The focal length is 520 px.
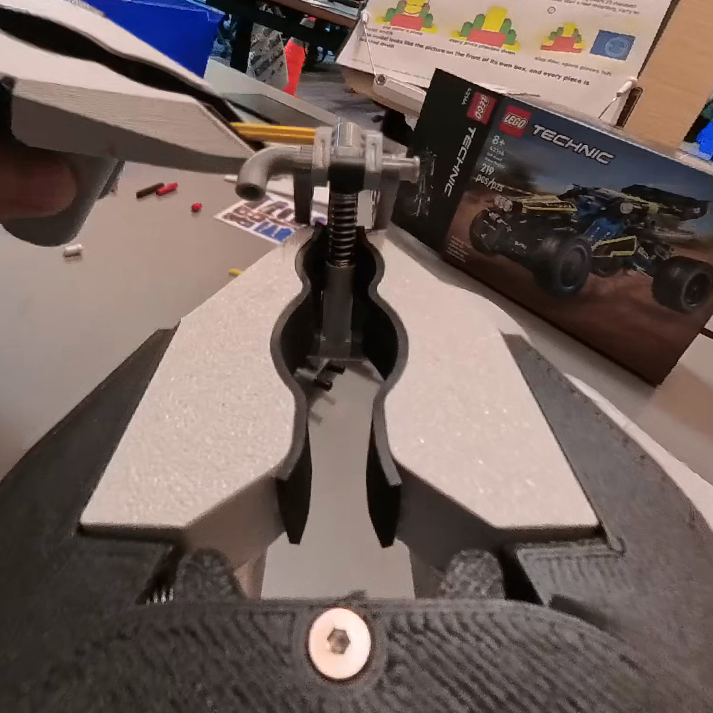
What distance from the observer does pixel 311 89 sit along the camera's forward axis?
13.360ft

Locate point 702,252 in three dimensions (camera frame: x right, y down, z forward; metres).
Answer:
(0.219, -0.070, 0.334)

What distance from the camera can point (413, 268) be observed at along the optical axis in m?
0.112

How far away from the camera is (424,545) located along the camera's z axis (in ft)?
0.253

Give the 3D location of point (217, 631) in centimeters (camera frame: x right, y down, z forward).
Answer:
(-1.4, 2.5, 5.5)

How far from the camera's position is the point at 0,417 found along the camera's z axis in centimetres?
20.9

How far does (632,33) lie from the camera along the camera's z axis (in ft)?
1.407

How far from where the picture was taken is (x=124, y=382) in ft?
0.275

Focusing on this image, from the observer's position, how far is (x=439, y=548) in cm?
7.6

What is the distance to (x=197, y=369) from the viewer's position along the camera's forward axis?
0.284 ft

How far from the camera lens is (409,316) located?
0.098 meters

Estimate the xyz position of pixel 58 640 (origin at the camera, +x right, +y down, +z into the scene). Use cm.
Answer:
(-3.0, 2.8, 5.7)
